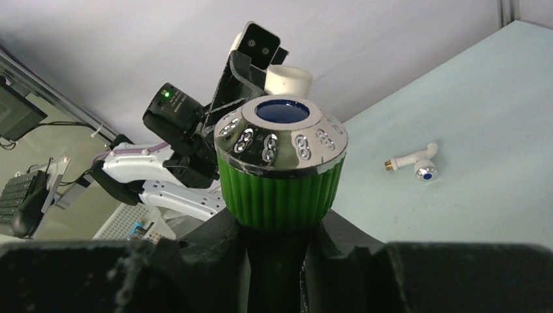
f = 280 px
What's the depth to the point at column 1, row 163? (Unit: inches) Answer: Estimated at 29.5 inches.
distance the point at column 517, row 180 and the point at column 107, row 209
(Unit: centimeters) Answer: The distance is about 123.0 centimeters.
